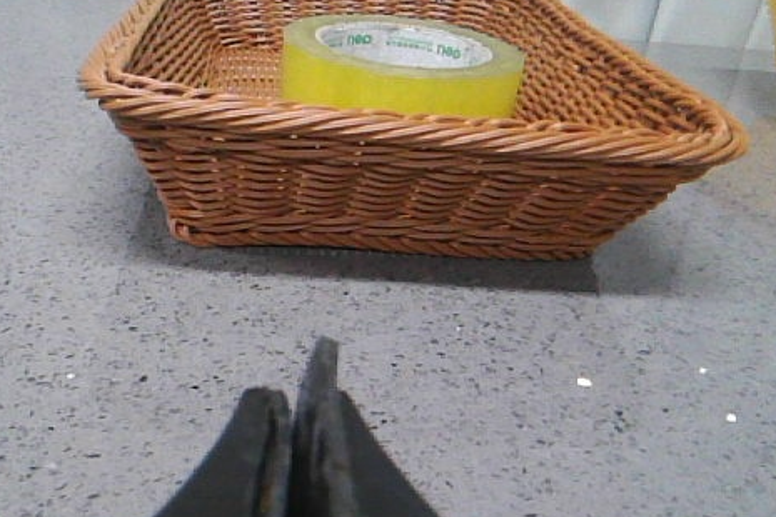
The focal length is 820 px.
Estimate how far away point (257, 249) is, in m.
0.32
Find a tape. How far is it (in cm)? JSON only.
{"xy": [423, 82], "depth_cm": 32.7}
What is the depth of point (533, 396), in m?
0.25
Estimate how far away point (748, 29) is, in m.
0.77
